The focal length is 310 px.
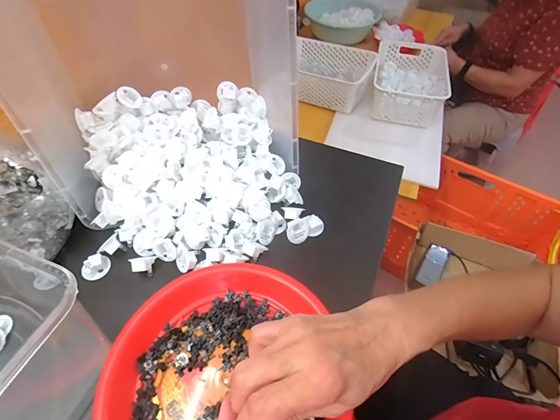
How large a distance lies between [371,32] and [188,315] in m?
1.31

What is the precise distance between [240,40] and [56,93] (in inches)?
10.17

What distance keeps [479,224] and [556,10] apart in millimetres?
744

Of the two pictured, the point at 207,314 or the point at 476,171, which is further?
the point at 476,171

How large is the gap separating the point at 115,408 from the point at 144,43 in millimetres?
470

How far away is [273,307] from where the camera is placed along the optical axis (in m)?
0.35

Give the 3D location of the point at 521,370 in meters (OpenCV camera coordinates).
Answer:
(0.500, 0.333, 0.644)

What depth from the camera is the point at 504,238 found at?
48.82 inches

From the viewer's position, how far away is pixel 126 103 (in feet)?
1.45

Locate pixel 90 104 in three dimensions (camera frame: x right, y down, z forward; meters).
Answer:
(-0.276, -0.154, 0.453)

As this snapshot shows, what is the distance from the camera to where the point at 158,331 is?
1.106 feet

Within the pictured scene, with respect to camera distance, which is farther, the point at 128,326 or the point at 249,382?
the point at 128,326

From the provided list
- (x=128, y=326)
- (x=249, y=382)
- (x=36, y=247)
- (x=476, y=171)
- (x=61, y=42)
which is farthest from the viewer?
(x=476, y=171)

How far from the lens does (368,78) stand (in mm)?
987

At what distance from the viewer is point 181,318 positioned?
34.7 centimetres

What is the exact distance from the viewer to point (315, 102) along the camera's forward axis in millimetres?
1012

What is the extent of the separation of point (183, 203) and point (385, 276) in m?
0.98

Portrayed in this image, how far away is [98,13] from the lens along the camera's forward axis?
41.9 cm

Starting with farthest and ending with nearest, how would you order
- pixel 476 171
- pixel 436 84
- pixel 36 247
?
pixel 476 171 > pixel 436 84 > pixel 36 247

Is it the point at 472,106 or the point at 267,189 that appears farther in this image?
the point at 472,106

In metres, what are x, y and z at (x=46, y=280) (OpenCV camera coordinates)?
(-0.301, 0.091, 0.402)

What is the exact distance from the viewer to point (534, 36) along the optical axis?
3.199 ft

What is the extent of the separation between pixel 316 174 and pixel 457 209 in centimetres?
103.3
